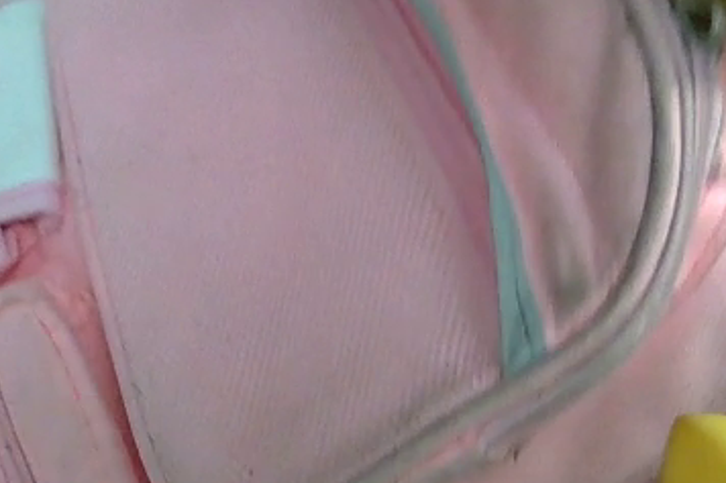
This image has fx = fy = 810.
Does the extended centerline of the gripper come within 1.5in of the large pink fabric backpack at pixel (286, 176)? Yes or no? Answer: Yes
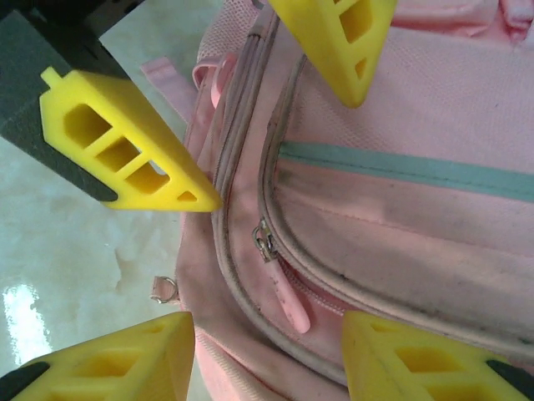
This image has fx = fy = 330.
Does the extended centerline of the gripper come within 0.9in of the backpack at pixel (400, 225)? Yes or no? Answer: No
